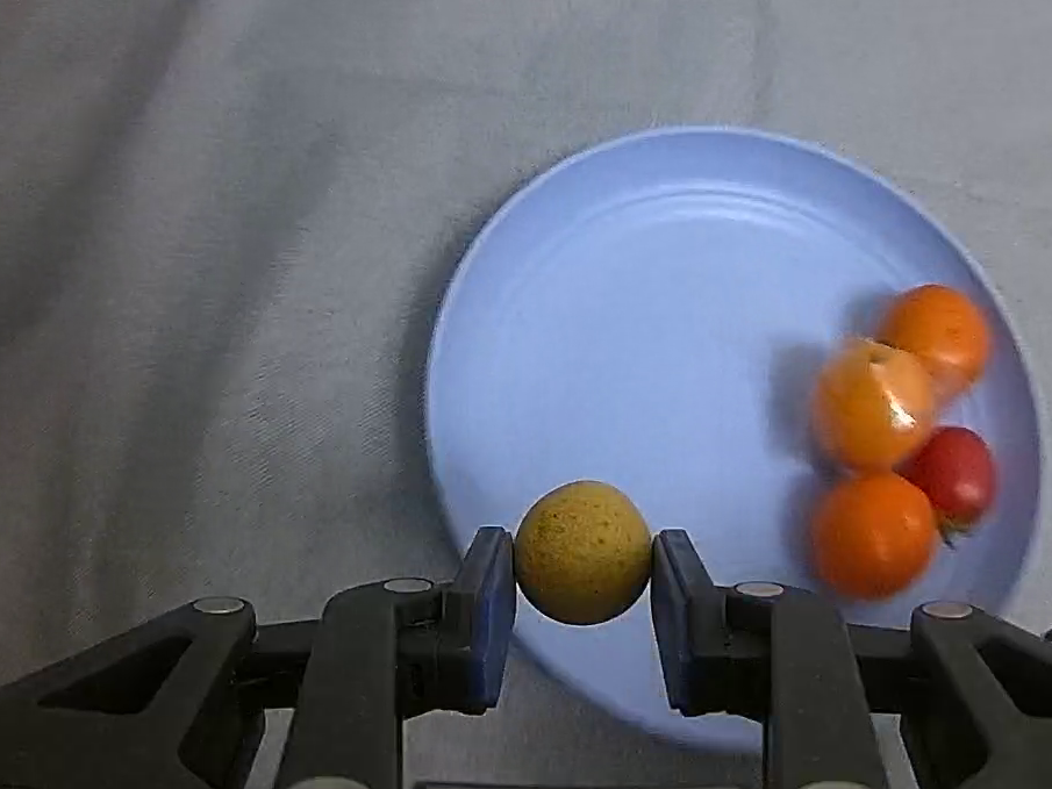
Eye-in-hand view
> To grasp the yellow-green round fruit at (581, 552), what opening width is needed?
0.8 inches.
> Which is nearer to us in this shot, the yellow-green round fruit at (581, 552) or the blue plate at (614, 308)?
The yellow-green round fruit.
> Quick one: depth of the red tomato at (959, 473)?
9.7 inches.
